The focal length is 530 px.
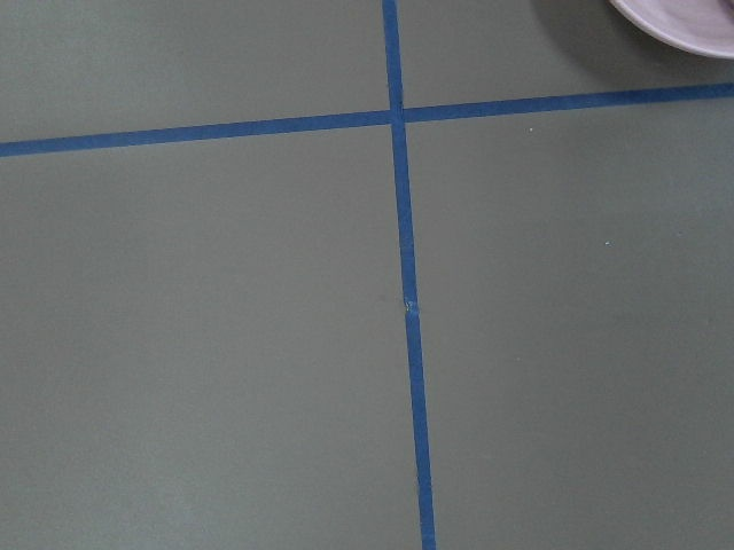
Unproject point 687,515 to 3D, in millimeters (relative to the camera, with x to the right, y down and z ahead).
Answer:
(228, 169, 378)

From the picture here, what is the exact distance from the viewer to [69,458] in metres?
0.393

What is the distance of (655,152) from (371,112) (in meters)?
0.200

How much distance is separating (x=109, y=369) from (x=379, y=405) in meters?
0.199

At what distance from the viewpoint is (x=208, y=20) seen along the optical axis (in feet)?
1.246

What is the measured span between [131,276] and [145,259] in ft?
0.053

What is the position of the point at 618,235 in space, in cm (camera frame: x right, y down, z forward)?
(17.6, -3.0, 37.3)

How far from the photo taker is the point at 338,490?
0.386m

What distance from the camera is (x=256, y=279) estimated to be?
0.384m

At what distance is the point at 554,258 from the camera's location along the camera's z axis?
376 mm

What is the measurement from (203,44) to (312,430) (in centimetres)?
28.8

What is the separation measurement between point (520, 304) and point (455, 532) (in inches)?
6.73

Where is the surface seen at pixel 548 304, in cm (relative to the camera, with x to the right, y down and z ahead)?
(12.8, 1.8, 37.7)

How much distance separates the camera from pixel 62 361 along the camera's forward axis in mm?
391

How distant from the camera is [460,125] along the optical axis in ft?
1.231

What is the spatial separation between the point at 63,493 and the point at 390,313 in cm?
27.7

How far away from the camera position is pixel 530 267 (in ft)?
1.235

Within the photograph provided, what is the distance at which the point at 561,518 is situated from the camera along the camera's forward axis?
381 mm
